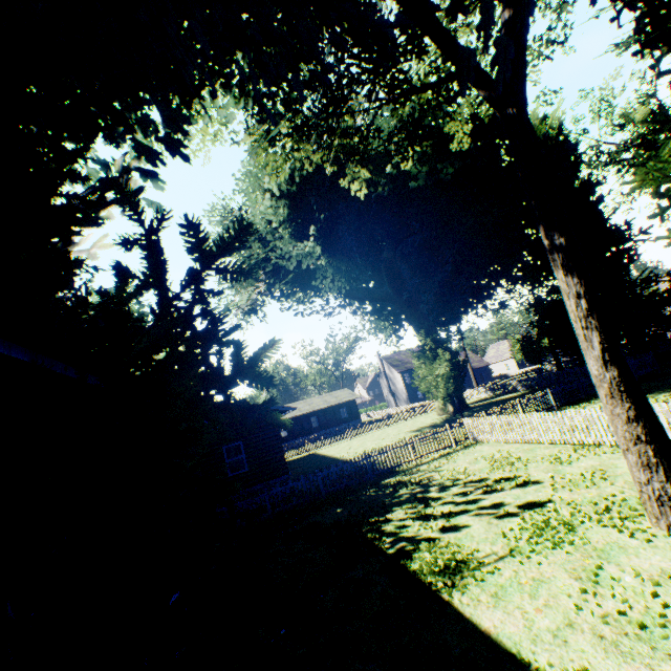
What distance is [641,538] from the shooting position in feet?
20.1

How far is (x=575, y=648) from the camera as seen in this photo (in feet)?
14.2

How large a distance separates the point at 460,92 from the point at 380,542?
9925 millimetres

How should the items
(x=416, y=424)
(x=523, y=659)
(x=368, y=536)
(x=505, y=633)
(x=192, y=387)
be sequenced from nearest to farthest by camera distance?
(x=192, y=387), (x=523, y=659), (x=505, y=633), (x=368, y=536), (x=416, y=424)

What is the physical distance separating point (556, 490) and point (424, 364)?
32.0m

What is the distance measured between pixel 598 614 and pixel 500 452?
1037cm

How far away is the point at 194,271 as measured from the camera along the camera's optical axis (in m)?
2.14

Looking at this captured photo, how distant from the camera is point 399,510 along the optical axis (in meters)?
11.2

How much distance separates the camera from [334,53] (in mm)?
9320

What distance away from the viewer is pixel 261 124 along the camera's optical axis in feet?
28.5

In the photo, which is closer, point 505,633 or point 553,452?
point 505,633

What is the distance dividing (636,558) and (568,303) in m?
4.66

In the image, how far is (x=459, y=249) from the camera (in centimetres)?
3234

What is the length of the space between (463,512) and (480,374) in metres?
69.0

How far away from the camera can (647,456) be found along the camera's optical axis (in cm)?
625

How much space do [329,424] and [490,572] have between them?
48.1 metres

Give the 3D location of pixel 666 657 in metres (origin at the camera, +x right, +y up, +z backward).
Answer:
(3.83, -3.73, -3.88)

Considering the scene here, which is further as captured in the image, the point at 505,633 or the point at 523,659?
the point at 505,633

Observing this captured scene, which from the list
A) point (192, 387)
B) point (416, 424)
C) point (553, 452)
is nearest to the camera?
point (192, 387)

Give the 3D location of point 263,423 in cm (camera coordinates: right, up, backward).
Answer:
(-409, -499, -1912)

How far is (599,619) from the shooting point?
467 centimetres

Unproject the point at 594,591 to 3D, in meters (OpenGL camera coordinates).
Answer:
(3.97, -3.92, -5.14)

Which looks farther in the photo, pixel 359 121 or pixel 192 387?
pixel 359 121
